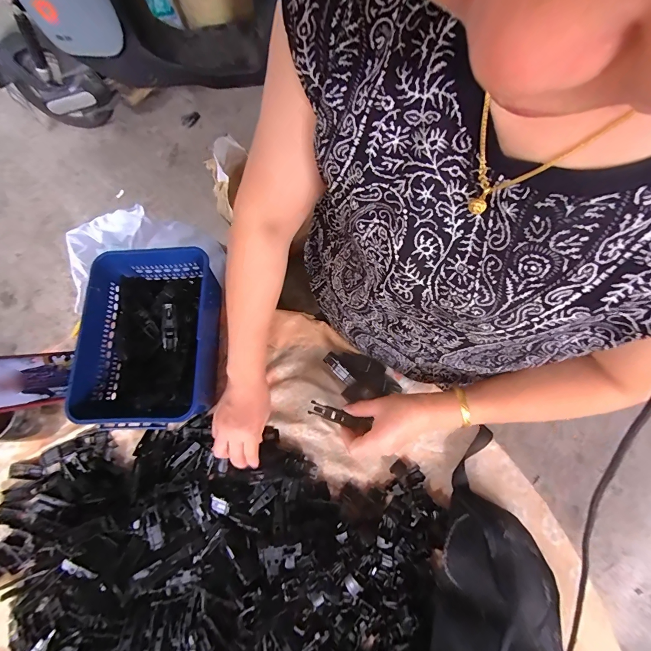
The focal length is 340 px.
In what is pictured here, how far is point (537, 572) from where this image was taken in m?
0.415

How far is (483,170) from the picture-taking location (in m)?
0.207

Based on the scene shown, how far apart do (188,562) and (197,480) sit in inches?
3.89

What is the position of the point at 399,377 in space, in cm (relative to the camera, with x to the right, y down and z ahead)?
(11.4, 8.0, 51.5)

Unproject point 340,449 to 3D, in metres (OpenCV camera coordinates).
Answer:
(0.023, 0.183, 0.497)

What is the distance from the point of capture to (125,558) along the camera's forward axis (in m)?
0.444

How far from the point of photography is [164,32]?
59.30 inches

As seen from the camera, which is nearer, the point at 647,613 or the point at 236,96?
the point at 647,613

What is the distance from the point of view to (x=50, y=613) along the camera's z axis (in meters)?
0.425

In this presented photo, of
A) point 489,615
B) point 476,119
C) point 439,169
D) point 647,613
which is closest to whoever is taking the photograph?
point 476,119

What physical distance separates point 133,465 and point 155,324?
21.1 centimetres

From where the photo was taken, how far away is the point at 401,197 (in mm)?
237

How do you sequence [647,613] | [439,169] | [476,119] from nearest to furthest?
[476,119], [439,169], [647,613]

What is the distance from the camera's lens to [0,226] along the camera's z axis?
133.3cm

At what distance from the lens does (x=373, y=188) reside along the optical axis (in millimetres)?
247

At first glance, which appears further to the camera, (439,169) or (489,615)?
(489,615)

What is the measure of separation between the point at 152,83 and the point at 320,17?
4.708ft

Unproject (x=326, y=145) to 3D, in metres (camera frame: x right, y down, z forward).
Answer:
(0.000, -0.134, 0.250)

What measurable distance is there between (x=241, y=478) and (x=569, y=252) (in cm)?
47.1

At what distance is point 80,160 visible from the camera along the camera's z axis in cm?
147.3

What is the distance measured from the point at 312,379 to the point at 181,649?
1.198 ft

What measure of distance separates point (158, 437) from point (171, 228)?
19.97 inches

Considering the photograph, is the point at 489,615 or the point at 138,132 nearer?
the point at 489,615
